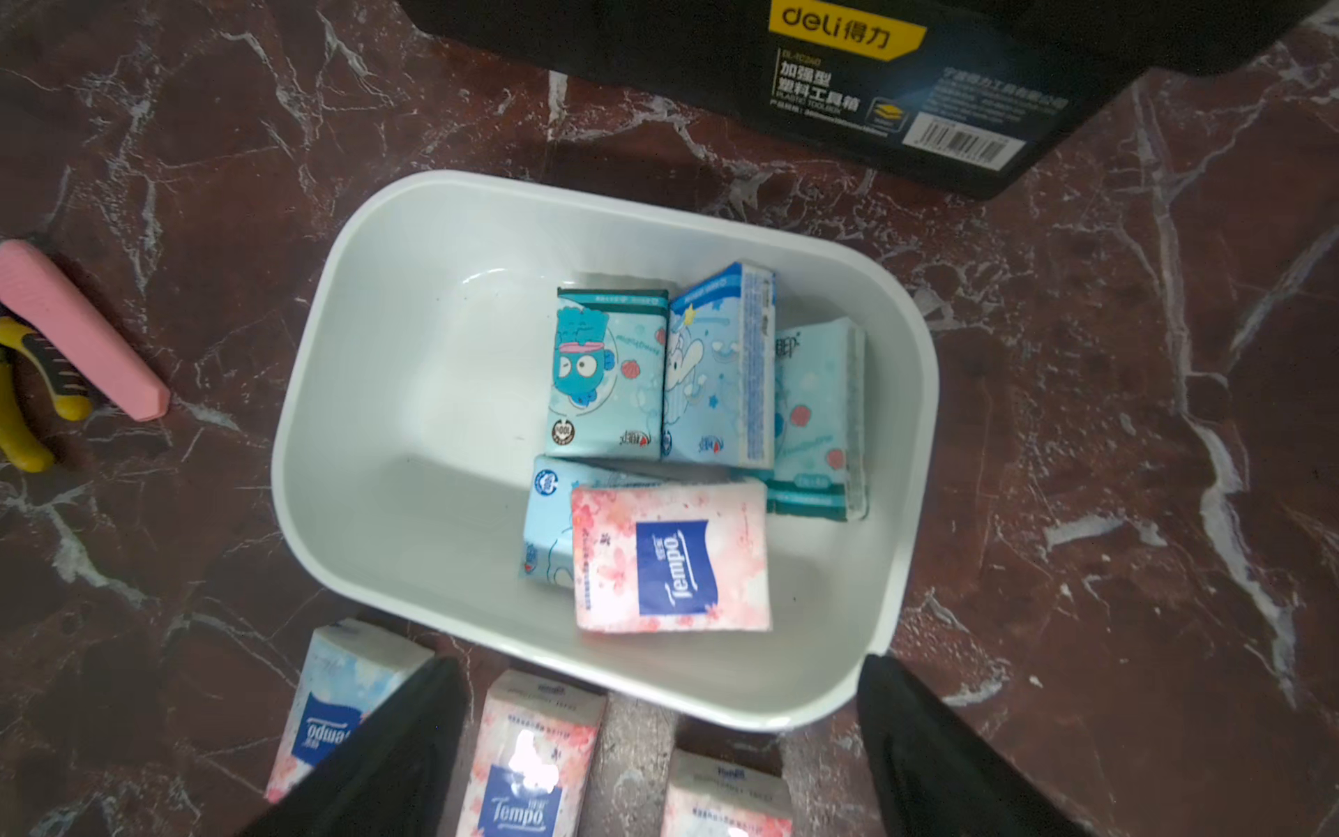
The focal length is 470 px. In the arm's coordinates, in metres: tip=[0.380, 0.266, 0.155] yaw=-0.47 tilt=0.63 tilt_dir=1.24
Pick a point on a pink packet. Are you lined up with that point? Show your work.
Pink packet: pixel (667, 545)
Where the gripper would land, going straight down: (683, 595)
Error right in the picture: about -0.005 m
Error up in the picture: about 0.017 m
Picture right, in the arm's axes = (cos(yaw), sin(yaw)) = (cos(-0.47), sin(-0.47)) = (0.892, -0.453)
Picture up, in the arm's axes = (-sin(yaw), cos(yaw)) = (0.453, 0.892)
Move = error right * picture right + error up * picture up = -0.005 * (0.892, -0.453) + 0.017 * (0.453, 0.892) = (0.003, 0.017) m
Target = tip + move = (0.380, 0.266) + (0.003, 0.017) = (0.383, 0.283) m
Distance to move = sqrt(0.003^2 + 0.017^2) = 0.017 m
Lined up (within 0.02 m)? 0.017 < 0.02, so yes
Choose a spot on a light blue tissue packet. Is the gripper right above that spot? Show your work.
Light blue tissue packet: pixel (722, 318)
Where the gripper would land, going straight down: (683, 595)
Error right in the picture: about 0.016 m
Error up in the picture: about 0.098 m
Picture right, in the arm's axes = (cos(yaw), sin(yaw)) = (cos(-0.47), sin(-0.47)) = (0.892, -0.453)
Picture up, in the arm's axes = (-sin(yaw), cos(yaw)) = (0.453, 0.892)
Move = error right * picture right + error up * picture up = 0.016 * (0.892, -0.453) + 0.098 * (0.453, 0.892) = (0.059, 0.080) m
Target = tip + move = (0.380, 0.266) + (0.059, 0.080) = (0.439, 0.346) m
Distance to move = sqrt(0.059^2 + 0.080^2) = 0.099 m
Lined up (within 0.02 m)? 0.099 >= 0.02, so no
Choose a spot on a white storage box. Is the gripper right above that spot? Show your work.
White storage box: pixel (411, 425)
Where the gripper would land, going straight down: (683, 595)
Error right in the picture: about -0.146 m
Error up in the picture: about 0.067 m
Picture right, in the arm's axes = (cos(yaw), sin(yaw)) = (cos(-0.47), sin(-0.47)) = (0.892, -0.453)
Picture up, in the arm's axes = (-sin(yaw), cos(yaw)) = (0.453, 0.892)
Move = error right * picture right + error up * picture up = -0.146 * (0.892, -0.453) + 0.067 * (0.453, 0.892) = (-0.100, 0.126) m
Target = tip + move = (0.380, 0.266) + (-0.100, 0.126) = (0.280, 0.392) m
Distance to move = sqrt((-0.100)^2 + 0.126^2) = 0.161 m
Lined up (within 0.02 m)? 0.161 >= 0.02, so no
